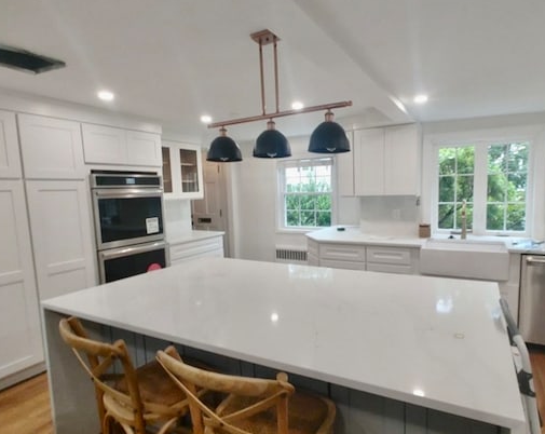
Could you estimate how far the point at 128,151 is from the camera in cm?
347

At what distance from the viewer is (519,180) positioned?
139 inches

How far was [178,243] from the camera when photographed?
4.02m

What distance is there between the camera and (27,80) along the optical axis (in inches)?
95.7

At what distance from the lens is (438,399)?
856 mm

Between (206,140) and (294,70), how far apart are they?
111 inches

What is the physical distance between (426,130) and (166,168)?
116 inches

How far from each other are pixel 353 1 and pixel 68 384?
2329mm

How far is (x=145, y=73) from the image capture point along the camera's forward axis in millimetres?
2347

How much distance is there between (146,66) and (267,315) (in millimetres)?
1692

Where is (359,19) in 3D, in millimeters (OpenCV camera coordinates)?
(391, -873, 1605)

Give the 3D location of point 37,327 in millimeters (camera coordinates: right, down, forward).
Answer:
(-1816, 861, 2752)

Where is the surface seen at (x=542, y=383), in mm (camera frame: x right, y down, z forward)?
(1918, 1186, 2391)

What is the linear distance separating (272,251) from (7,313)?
334 centimetres

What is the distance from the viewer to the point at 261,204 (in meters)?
5.37

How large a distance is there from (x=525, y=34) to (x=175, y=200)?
12.4ft

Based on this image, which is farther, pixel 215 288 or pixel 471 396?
pixel 215 288

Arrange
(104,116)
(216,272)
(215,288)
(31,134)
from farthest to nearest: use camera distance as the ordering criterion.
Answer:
(104,116)
(31,134)
(216,272)
(215,288)

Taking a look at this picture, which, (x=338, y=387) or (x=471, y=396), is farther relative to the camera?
(x=338, y=387)

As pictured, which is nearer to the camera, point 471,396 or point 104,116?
point 471,396

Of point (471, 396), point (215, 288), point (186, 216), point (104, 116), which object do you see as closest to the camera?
point (471, 396)

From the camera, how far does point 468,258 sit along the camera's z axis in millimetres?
3064

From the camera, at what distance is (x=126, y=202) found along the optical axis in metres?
3.34
